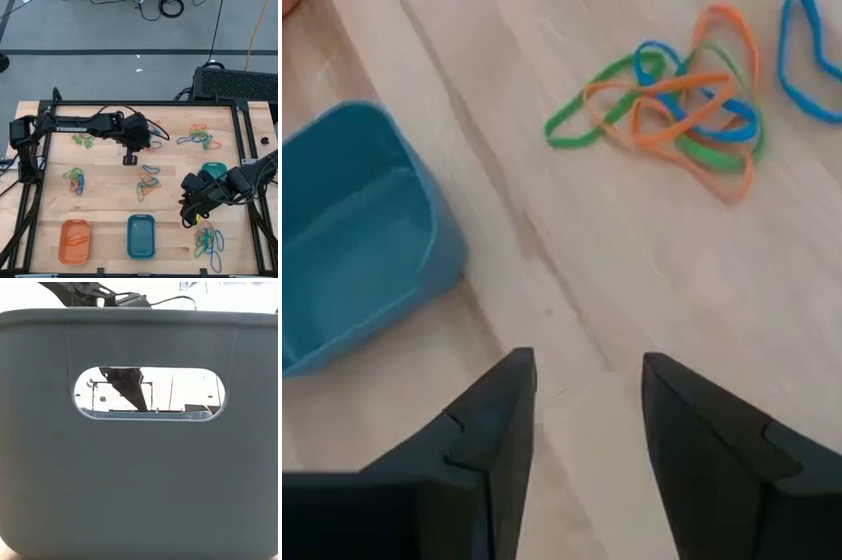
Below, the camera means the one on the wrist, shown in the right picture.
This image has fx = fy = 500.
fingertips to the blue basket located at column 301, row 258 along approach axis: 20 cm
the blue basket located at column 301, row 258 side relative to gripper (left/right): left
